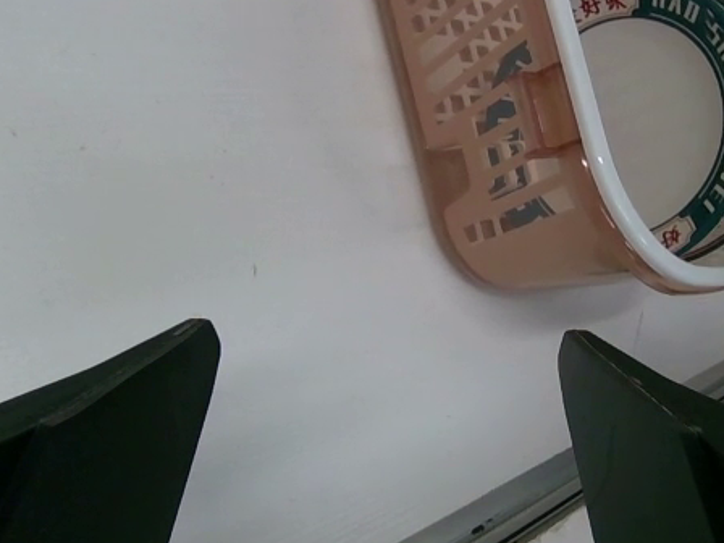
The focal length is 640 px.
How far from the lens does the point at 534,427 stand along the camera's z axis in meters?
0.481

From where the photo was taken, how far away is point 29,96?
1.070 ft

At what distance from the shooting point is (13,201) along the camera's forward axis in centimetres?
31.3

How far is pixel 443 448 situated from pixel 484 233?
0.484 feet

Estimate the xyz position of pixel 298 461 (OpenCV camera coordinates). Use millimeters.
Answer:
(-36, 109, 367)

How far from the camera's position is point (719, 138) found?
36.2 centimetres

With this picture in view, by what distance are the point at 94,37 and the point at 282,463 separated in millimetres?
254

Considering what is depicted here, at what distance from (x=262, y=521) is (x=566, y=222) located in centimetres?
23.5

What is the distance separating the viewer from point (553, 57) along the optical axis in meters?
0.325

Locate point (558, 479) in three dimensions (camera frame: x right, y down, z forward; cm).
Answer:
(15.4, 16.2, 48.6)

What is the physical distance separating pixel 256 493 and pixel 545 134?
24.7 cm

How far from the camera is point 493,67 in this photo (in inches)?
14.75

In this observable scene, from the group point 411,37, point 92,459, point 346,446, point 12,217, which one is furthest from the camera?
point 411,37

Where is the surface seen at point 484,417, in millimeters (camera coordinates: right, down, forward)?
(88, 106, 454)

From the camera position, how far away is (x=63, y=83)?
13.26 inches

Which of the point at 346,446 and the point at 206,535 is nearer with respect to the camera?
the point at 206,535

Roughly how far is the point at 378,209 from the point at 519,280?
0.355ft

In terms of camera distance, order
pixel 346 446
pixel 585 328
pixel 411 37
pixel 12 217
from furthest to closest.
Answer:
pixel 585 328, pixel 411 37, pixel 346 446, pixel 12 217

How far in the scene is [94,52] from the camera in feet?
1.145

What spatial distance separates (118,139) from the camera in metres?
0.346

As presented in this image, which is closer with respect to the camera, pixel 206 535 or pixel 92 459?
pixel 92 459

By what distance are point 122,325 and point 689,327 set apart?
56.2 cm

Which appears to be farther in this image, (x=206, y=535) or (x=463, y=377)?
(x=463, y=377)
